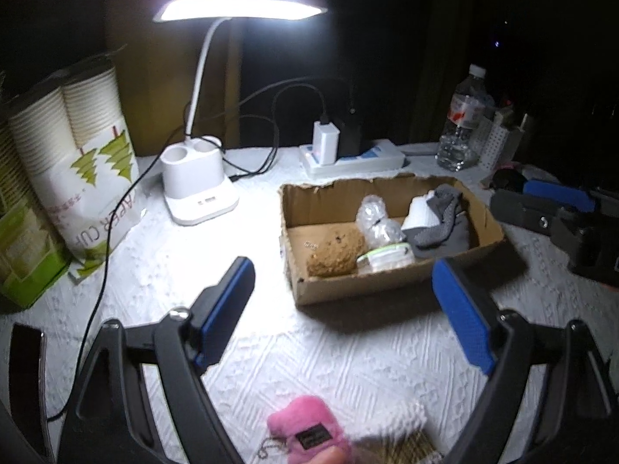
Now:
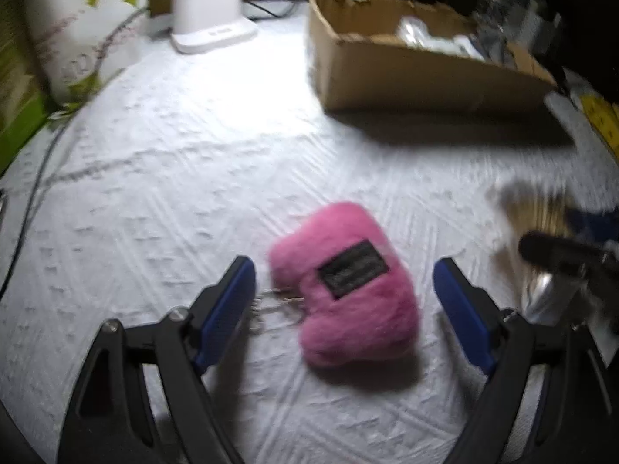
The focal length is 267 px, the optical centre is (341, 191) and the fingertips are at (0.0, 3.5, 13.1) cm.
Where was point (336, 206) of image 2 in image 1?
[304, 398]
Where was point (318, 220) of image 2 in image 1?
[294, 408]
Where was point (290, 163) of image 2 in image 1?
[274, 356]
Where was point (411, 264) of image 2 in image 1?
[355, 420]
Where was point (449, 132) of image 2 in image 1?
[397, 310]
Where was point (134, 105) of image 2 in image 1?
[147, 284]
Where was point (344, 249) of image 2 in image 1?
[308, 428]
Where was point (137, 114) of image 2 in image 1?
[152, 296]
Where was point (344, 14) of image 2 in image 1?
[310, 199]
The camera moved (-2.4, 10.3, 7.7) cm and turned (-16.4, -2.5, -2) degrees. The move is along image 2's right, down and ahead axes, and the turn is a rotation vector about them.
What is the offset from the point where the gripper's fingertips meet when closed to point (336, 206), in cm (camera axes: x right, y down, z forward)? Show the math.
In image 1: (304, 398)
Lens distortion: too large to triangulate
Estimated depth ~ 12.2 cm
Right of the camera = (x - centre x) * depth / focal length = (336 - 341) * 12.2 / 267 = -0.2 cm
Down from the camera = (y - centre y) * depth / focal length = (206 - 191) * 12.2 / 267 = 0.7 cm
Offset = (right, down, depth) - fingertips = (-0.2, 0.7, 12.2) - (0.0, 3.5, 13.1) = (-0.2, -2.8, -0.9) cm
Would the fingertips close on that exact spot? no
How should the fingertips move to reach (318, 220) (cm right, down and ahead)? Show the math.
In image 1: (294, 408)
Lens distortion: too large to triangulate
Estimated depth ~ 11.5 cm
Right of the camera = (x - centre x) * depth / focal length = (318 - 341) * 11.5 / 267 = -1.0 cm
Down from the camera = (y - centre y) * depth / focal length = (220 - 191) * 11.5 / 267 = 1.2 cm
Offset = (right, down, depth) - fingertips = (-1.0, 1.2, 11.5) - (0.0, 3.5, 13.1) = (-1.0, -2.3, -1.6) cm
Would the fingertips close on that exact spot? no
